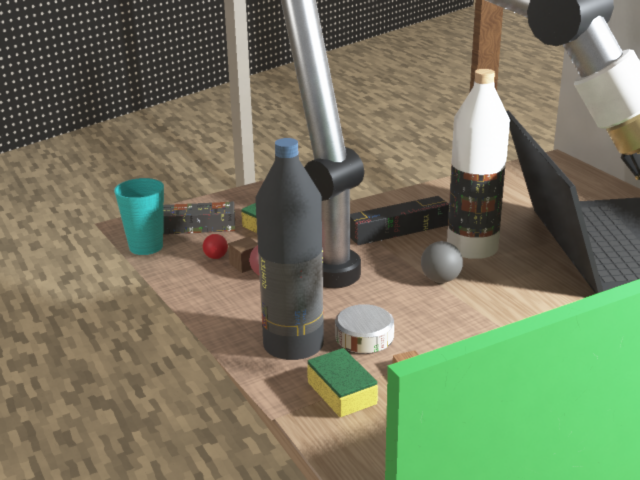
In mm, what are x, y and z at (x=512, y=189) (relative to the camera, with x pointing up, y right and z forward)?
(99, 376, 1776)

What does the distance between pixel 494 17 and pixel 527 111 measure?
1807 mm

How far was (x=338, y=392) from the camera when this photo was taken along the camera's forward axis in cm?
115.3

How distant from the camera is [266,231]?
119.9cm

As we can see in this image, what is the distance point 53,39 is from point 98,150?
54.1cm

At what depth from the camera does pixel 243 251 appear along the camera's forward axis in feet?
4.878

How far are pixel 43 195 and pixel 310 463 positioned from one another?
2867mm

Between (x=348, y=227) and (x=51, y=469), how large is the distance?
1.238 m

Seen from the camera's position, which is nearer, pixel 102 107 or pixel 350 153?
pixel 350 153

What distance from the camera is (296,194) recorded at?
46.28 inches

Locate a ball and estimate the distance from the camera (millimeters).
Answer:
[441, 262], 1423 millimeters

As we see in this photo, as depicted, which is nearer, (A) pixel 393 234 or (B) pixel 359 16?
(A) pixel 393 234

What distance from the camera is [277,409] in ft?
3.888

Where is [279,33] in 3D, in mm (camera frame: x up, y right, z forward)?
(1164, -228, 5128)

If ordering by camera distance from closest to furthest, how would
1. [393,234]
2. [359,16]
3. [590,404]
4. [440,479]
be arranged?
[440,479]
[590,404]
[393,234]
[359,16]

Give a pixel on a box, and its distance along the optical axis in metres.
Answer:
(398, 220), 1.592 metres

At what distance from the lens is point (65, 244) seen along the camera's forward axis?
3317 mm

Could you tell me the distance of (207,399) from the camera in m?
2.497

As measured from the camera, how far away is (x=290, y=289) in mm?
1228
